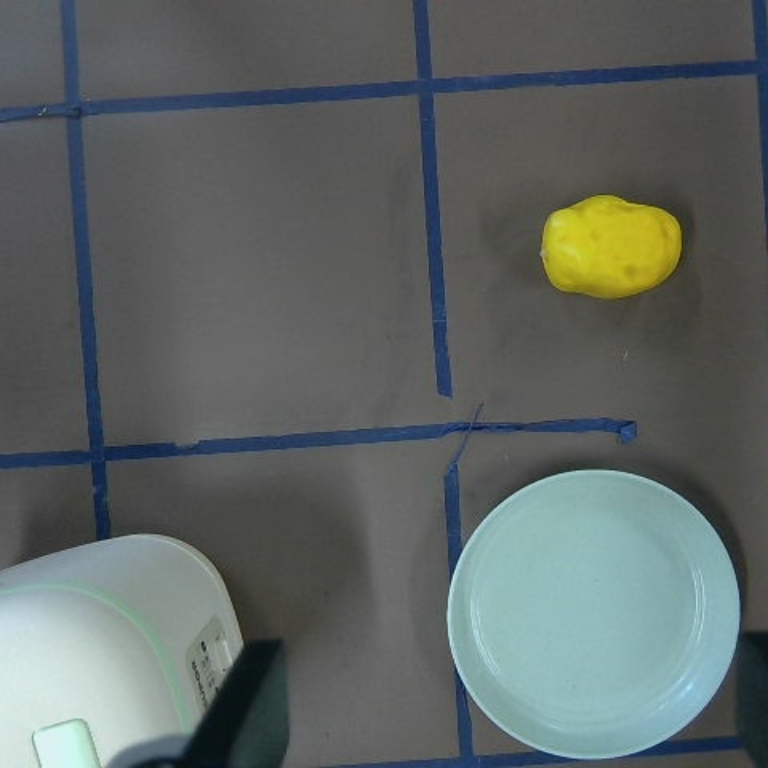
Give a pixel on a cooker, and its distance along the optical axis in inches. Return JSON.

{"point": [71, 656], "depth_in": 13.6}

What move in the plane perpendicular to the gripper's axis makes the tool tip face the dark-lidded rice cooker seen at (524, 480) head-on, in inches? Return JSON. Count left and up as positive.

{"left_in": null, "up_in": null}

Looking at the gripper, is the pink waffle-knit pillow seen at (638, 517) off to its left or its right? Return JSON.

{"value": null}

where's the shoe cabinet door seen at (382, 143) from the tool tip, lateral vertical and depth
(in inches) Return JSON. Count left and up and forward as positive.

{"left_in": null, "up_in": null, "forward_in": null}

